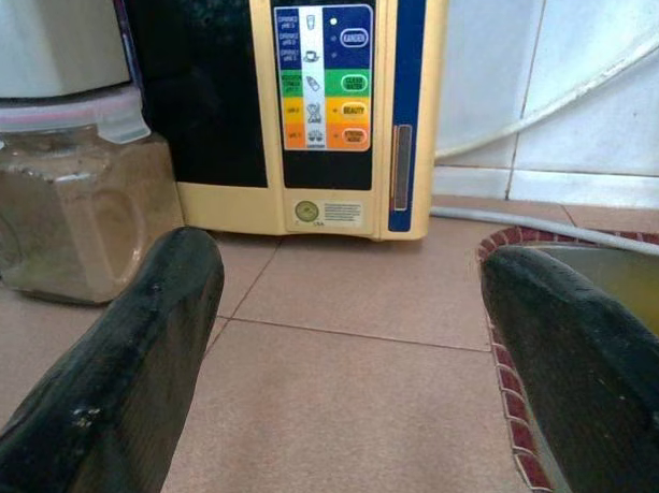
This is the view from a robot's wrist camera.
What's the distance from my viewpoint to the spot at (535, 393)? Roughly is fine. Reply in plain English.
It's 3 in away.

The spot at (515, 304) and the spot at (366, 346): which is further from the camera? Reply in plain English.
The spot at (366, 346) is the farther one.

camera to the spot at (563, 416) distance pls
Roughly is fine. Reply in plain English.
About 3 in.

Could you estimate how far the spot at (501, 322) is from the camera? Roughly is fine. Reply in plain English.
Approximately 4 in.

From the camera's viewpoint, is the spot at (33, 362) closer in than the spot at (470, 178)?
yes

